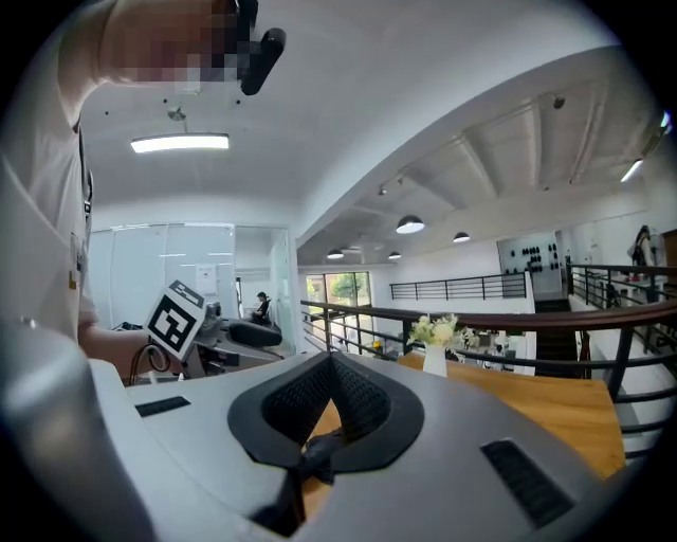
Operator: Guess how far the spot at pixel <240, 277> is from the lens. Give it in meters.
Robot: Maybe 4.31 m.
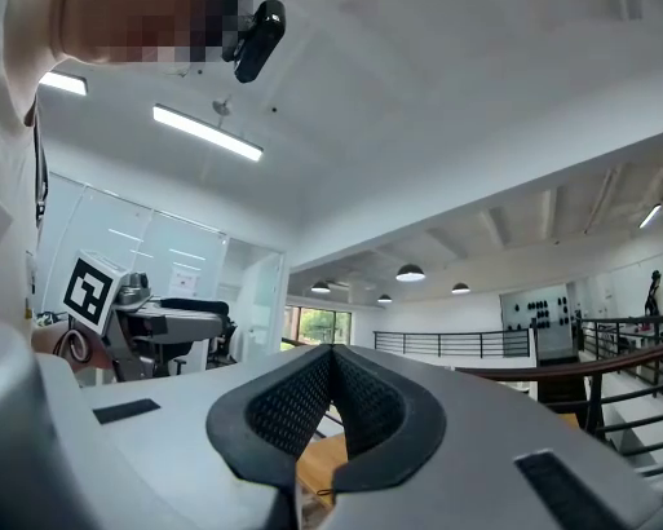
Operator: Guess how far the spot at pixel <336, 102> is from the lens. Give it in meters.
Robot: Maybe 1.93 m.
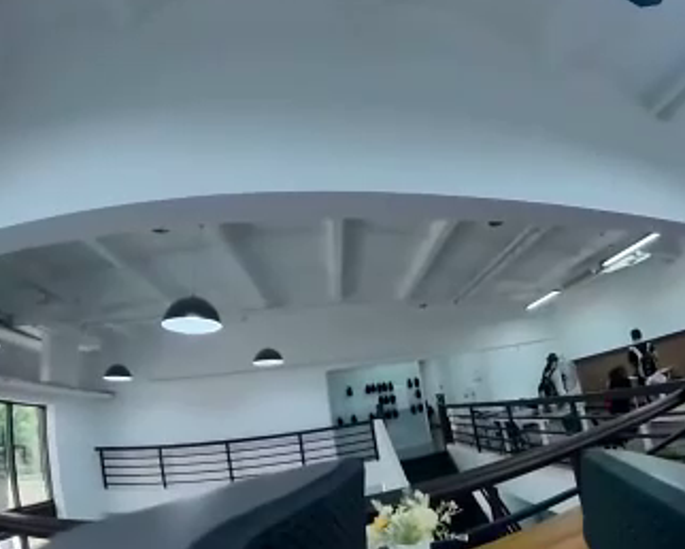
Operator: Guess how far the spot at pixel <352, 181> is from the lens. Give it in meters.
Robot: Maybe 1.39 m.
